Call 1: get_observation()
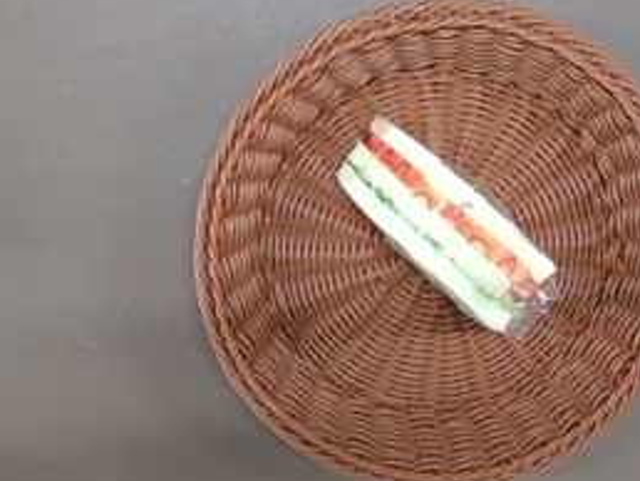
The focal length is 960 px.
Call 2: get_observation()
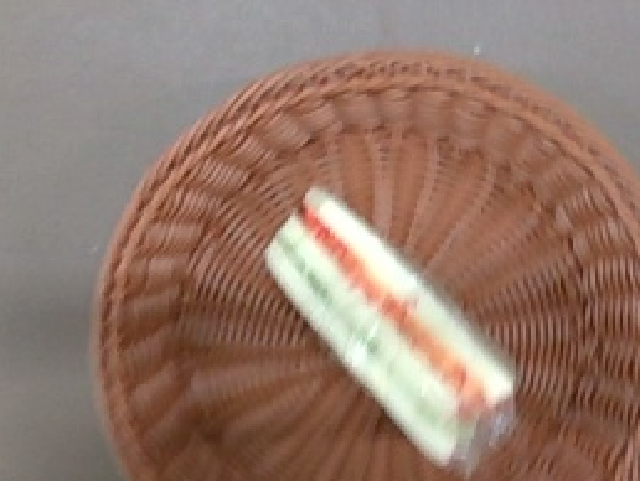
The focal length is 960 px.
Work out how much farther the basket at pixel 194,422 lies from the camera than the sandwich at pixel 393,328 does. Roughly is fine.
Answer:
84 millimeters
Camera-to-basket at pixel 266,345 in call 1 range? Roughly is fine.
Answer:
597 millimeters
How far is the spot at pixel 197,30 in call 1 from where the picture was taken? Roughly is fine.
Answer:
600 millimeters
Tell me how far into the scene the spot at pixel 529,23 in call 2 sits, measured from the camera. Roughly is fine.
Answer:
507 millimeters
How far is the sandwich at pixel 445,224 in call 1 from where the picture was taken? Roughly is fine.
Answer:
525 millimeters
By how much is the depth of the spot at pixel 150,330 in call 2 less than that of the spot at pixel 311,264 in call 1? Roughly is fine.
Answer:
110 millimeters
